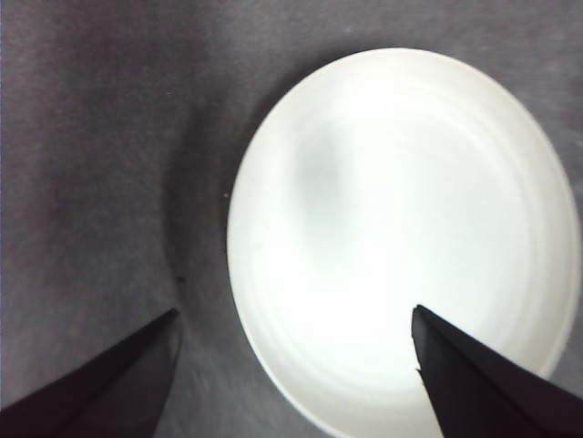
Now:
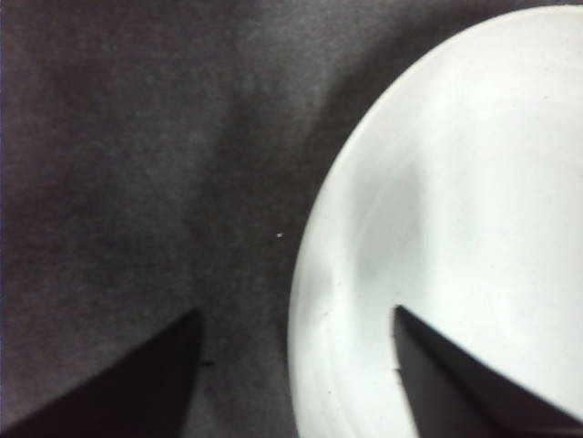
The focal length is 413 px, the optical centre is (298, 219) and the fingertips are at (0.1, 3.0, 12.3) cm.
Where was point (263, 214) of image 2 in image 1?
[215, 182]
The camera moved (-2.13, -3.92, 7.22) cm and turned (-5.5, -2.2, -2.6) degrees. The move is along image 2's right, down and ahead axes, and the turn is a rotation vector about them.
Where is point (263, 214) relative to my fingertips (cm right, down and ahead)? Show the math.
Match in image 1: (215, 182)
Lens distortion: small
Corrected for the turn = (215, 182) rotated by (5.5, 2.2, 2.6) degrees = (233, 139)
Parallax in y = 139 - 214 = -75 px
Pixels from centre = 139 - 219 = -80 px
Depth = (focal length · move down - pixels from centre · move ahead) / parallax = (413 · (-3.92) - (-80) · 7.22) / (-75) = (-1618.96 - (-577.6)) / (-75) = -1041.36 / (-75) = 13.9 cm
Right of the camera = (x - centre x) · depth / focal length = (263 - 298) · 13.9 / 413 = -1.2 cm
Down from the camera = (y - centre y) · depth / focal length = (214 - 219) · 13.9 / 413 = -0.2 cm
From the fingertips = (right, down, depth) - fingertips = (-1.2, -0.2, 13.9) - (0.1, 3.0, 12.3) = (-1.3, -3.2, 1.6) cm
Would closing now pinch that exact spot? no
